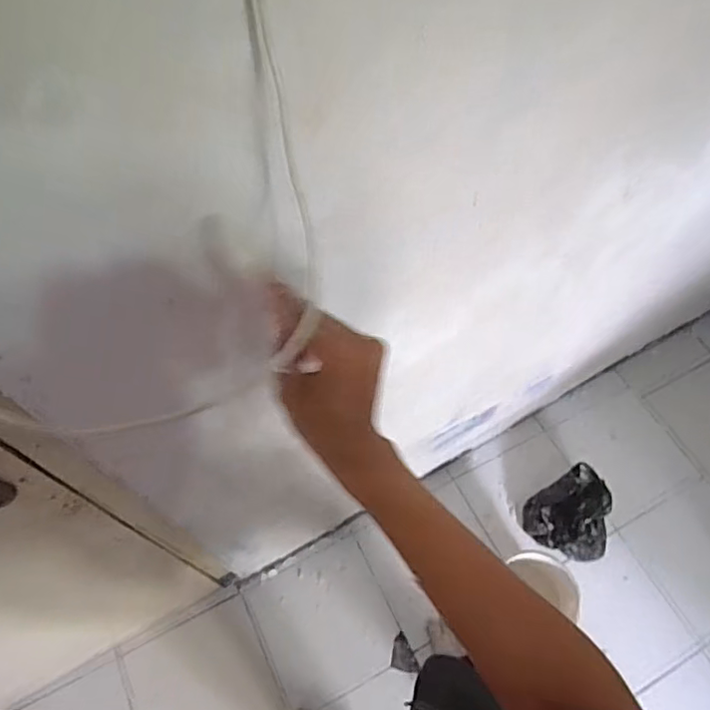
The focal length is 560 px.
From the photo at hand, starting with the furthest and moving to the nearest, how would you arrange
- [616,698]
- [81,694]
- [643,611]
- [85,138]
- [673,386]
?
[673,386] > [643,611] > [81,694] > [616,698] > [85,138]

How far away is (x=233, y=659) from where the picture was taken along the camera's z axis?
131.1cm

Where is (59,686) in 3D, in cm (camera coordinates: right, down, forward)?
(-63.9, 71.7, 121.6)

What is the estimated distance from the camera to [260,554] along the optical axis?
126.5cm

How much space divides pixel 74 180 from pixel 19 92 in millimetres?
53

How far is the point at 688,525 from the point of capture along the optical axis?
145.8 centimetres

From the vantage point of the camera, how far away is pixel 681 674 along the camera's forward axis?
1.321 m

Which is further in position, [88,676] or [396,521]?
[88,676]

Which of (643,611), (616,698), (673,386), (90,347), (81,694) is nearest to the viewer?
(616,698)

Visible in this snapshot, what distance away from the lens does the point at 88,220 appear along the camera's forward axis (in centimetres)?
32.0

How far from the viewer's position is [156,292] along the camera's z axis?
0.394 metres

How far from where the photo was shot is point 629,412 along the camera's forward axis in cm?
160.5

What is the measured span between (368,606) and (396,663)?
134mm

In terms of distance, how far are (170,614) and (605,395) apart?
1.280 metres

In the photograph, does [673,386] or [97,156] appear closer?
[97,156]

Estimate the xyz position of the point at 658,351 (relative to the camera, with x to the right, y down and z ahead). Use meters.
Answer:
(0.904, -0.010, 1.675)

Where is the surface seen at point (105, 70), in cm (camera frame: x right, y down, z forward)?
(-11.6, -13.2, 26.1)

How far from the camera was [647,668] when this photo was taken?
1.328 m

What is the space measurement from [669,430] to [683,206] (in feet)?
3.139

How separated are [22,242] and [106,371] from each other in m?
0.149

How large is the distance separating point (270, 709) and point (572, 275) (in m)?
1.138

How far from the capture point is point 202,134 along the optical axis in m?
0.313

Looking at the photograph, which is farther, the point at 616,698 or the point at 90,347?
the point at 90,347
